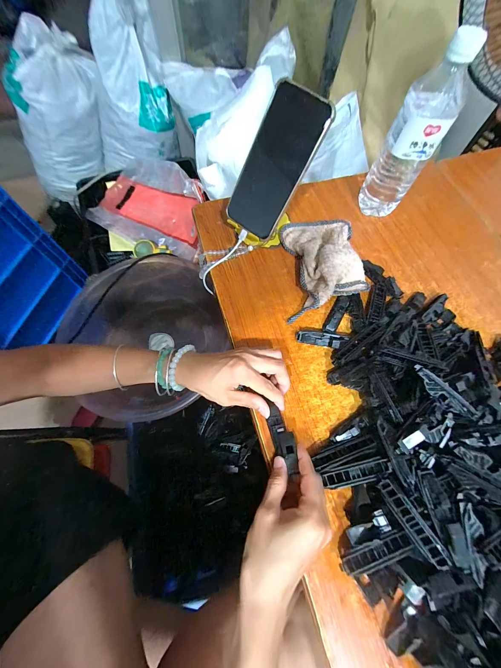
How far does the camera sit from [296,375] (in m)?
0.332

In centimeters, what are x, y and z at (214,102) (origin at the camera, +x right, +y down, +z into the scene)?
(-11.1, -70.4, 76.8)

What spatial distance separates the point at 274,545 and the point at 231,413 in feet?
1.367

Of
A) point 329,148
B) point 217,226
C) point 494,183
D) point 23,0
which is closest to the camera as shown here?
point 217,226

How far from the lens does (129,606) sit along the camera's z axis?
29.4 cm

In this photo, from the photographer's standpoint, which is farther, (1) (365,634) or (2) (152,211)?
(2) (152,211)

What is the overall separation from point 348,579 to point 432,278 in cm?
41.7

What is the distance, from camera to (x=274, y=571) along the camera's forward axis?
0.200m

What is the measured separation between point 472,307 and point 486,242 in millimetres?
152

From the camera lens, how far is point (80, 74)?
84.4 cm

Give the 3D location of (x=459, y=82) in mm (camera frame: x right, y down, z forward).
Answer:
(245, -294, 296)

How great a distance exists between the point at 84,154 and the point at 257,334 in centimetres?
109.7

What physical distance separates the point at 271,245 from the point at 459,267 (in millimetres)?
316

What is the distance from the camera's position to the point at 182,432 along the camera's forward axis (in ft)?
1.970

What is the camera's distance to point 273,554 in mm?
205

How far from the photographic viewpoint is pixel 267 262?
40.5 centimetres

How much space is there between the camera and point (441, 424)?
0.885 feet

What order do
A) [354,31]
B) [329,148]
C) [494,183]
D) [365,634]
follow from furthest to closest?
[354,31] > [329,148] > [494,183] > [365,634]

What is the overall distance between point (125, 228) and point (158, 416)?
635 millimetres

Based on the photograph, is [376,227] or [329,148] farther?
[329,148]

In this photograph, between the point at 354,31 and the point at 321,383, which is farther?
the point at 354,31

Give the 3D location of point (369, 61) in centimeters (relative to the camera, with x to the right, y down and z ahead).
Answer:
(32.3, -74.1, 68.7)

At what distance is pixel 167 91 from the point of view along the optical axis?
0.807 meters
